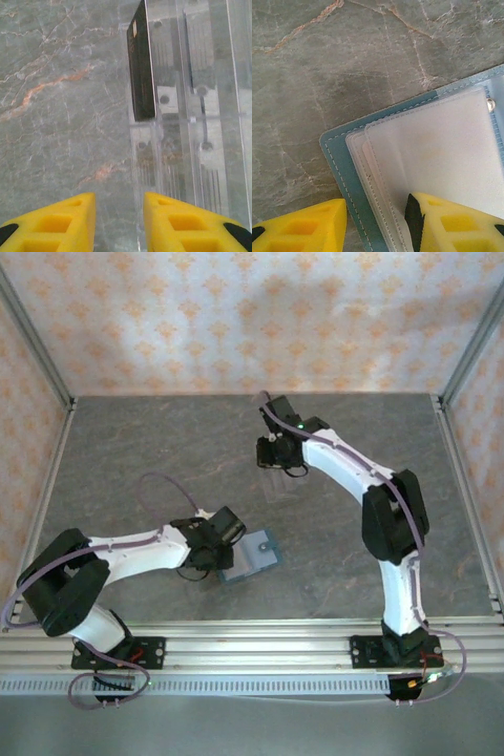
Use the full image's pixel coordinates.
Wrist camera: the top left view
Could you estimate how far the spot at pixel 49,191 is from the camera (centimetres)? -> It's 21.1 cm away.
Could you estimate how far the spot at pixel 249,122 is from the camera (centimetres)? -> It's 17.3 cm away.
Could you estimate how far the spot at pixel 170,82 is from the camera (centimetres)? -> It's 18.6 cm away.
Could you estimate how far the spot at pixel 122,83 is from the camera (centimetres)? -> It's 19.5 cm away.
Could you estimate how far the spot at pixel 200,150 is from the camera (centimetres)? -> It's 18.1 cm away.
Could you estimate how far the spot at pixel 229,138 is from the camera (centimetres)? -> It's 17.6 cm away.
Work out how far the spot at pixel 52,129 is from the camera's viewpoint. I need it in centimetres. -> 21.0 cm from the camera.
